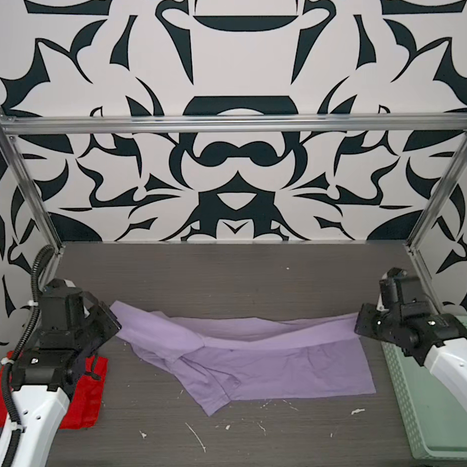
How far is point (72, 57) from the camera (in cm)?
84.8
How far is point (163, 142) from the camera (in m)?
1.011
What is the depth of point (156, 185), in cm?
111.2
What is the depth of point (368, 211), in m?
1.184
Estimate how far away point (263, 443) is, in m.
0.847
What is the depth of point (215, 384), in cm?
91.4
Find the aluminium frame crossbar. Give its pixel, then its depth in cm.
(244, 123), 91.4 cm
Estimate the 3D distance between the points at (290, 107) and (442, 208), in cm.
56.7
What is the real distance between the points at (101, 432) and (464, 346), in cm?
75.2
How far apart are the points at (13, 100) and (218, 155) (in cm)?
52.7
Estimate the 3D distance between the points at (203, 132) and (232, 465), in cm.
80.9
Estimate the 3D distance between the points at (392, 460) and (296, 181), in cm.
75.6
